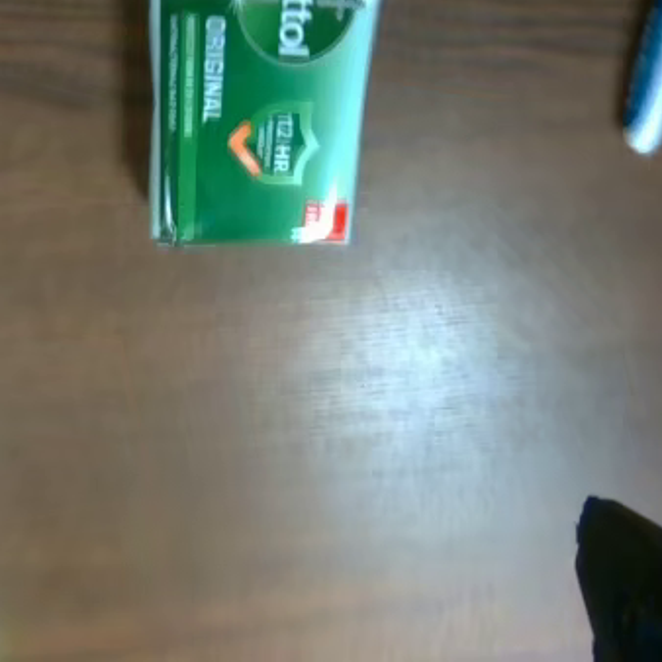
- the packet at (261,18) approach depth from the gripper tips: 0.089 meters
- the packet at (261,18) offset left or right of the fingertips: right: 0.004 meters
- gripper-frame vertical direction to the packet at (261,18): up
